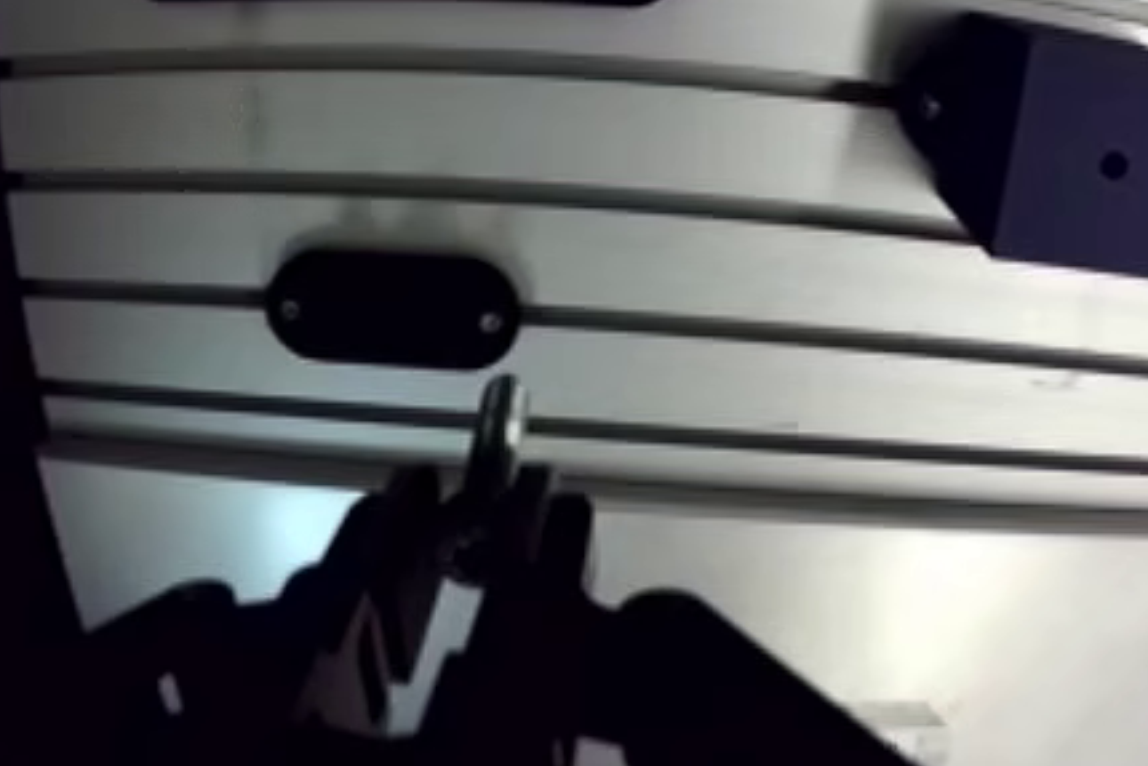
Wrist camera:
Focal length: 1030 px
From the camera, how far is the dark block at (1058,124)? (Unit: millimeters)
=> approximately 296 millimeters
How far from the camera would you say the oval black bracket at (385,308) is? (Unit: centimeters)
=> approximately 38.4 centimeters
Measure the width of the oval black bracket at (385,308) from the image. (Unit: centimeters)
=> approximately 4.3 centimeters
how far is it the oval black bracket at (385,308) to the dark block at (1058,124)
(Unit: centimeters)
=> approximately 25.2 centimeters
